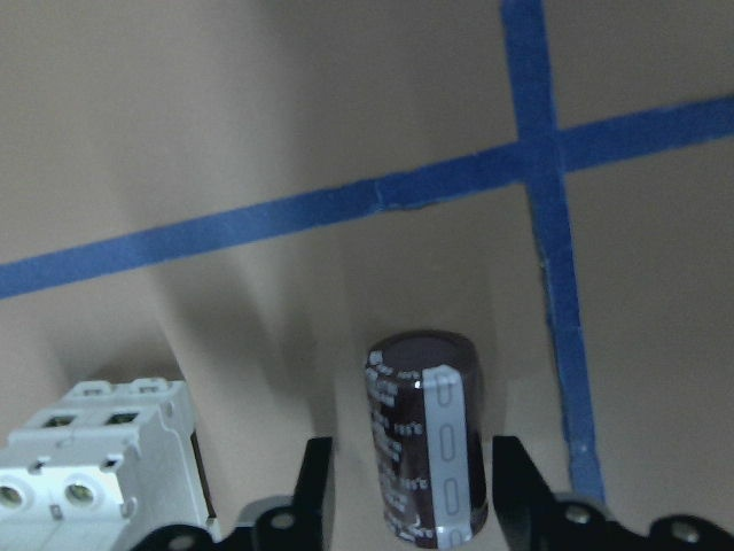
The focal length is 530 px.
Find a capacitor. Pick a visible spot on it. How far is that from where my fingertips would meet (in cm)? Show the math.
Where the fingertips would meet: at (411, 468), depth ≈ 16.0 cm
Capacitor: at (421, 373), depth ≈ 13.0 cm
Forward = object depth − fingertip depth = 13.0 − 16.0 = -3.0 cm
Right of the fingertips ≈ 0.0 cm
Down from the fingertips ≈ -3.4 cm
Distance = √(forward² + right² + down²) = √((-3.0)² + 0.0² + (-3.4)²) = 4.5 cm
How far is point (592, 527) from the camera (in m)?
0.11
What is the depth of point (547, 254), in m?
0.14
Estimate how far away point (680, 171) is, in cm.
13.6
